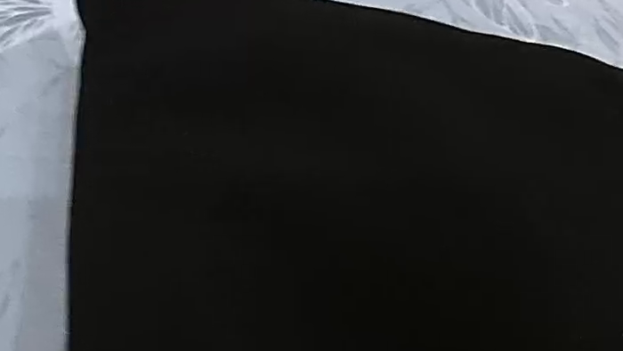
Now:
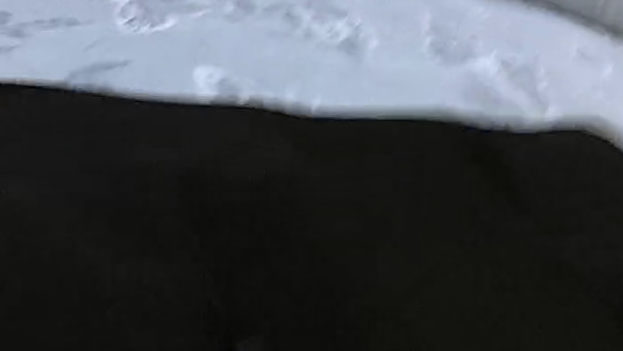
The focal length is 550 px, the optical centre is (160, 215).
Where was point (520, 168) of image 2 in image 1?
moved
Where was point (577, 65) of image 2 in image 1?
out of view
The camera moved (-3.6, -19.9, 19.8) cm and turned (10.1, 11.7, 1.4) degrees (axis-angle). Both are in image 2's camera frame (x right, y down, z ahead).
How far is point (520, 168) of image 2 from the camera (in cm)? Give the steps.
Match in image 1: it moved, so can't triangulate
Estimated depth ≈ 19.2 cm
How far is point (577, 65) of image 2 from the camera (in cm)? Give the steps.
Match in image 1: out of view, so can't triangulate
Estimated depth ≈ 49.8 cm
